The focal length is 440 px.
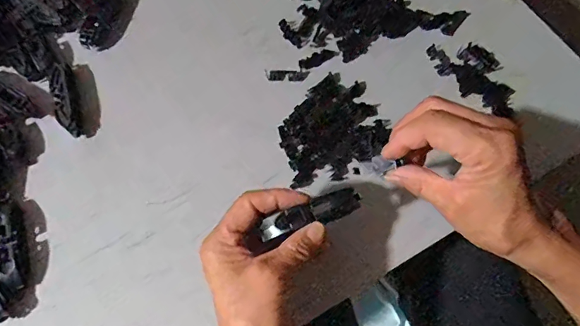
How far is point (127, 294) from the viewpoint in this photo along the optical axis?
1.206ft

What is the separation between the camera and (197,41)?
0.45 metres

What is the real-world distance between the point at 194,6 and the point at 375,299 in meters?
0.39

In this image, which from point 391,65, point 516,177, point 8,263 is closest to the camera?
point 516,177

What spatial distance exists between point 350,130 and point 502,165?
16.4cm

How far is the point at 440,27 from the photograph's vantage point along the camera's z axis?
454 mm

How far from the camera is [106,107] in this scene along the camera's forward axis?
42.4 centimetres

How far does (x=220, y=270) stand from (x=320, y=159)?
150 mm

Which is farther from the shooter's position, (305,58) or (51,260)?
(305,58)

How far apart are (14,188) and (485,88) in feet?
1.45

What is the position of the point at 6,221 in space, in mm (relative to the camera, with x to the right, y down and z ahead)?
(-233, 48, 360)

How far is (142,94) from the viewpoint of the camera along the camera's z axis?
0.43 m

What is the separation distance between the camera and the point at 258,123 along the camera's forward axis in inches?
16.36

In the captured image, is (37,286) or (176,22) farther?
(176,22)

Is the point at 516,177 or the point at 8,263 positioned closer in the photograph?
the point at 516,177

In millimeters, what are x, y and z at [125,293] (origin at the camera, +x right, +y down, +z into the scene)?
(-139, 110, 368)

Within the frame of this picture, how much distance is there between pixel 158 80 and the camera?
439 mm

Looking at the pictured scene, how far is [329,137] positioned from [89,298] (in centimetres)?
24.5

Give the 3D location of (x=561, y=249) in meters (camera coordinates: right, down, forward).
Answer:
(0.177, 0.056, 0.285)

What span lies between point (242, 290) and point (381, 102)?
0.23 metres

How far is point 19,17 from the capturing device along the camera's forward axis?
440 mm

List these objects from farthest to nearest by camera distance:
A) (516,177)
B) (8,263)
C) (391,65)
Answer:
(391,65) → (8,263) → (516,177)

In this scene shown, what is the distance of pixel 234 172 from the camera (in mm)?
408
